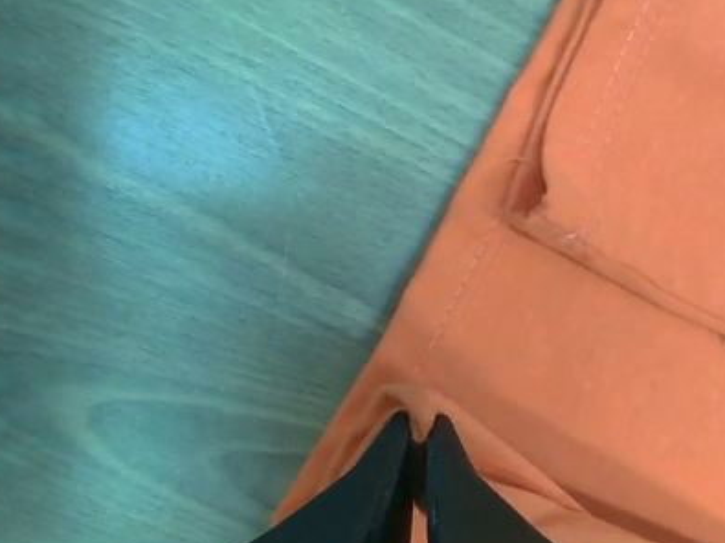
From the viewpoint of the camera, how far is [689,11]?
189 mm

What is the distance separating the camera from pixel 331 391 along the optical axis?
18.9cm

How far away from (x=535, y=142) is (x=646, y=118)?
3.3cm

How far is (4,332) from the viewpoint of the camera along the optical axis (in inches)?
7.11

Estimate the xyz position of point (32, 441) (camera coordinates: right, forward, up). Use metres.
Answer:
(-0.081, 0.183, -0.042)

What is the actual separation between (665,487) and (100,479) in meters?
0.156

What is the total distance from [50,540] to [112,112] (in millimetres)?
107

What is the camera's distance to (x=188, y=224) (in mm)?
183

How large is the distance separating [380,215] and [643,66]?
8.1 centimetres

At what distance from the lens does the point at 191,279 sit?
0.184m

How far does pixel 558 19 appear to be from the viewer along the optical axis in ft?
0.614

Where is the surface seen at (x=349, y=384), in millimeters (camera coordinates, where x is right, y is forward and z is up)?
(-3, 189, -30)

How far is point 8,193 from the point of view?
7.04 inches

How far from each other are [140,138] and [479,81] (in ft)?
0.276

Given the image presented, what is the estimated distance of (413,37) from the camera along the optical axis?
18.4 cm

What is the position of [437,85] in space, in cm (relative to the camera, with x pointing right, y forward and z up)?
(1.9, 18.6, 4.7)

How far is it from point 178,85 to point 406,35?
0.184 feet

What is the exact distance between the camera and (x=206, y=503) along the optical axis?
0.317ft
